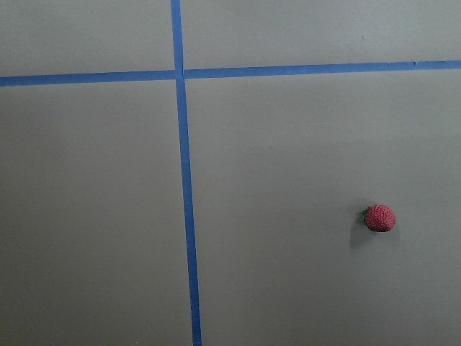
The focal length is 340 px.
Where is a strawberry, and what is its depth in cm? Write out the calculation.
Position in the image: (378, 216)
Edge pixels: (364, 220), (394, 217)
Apparent span = √((394 - 364)² + (220 - 217)²) = 30 px
Actual span ≈ 3.1 cm
Distance from the camera = focal length · actual span / apparent span = 340 · 3.1 / 30 = 35.1 cm
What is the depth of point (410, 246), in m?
0.390
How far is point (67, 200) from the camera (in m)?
0.357
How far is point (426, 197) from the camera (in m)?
0.388
